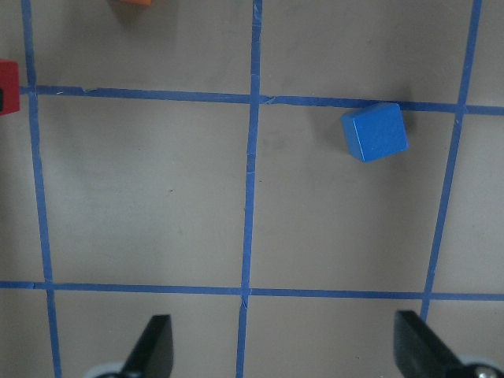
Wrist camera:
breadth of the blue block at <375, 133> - 6.1 cm
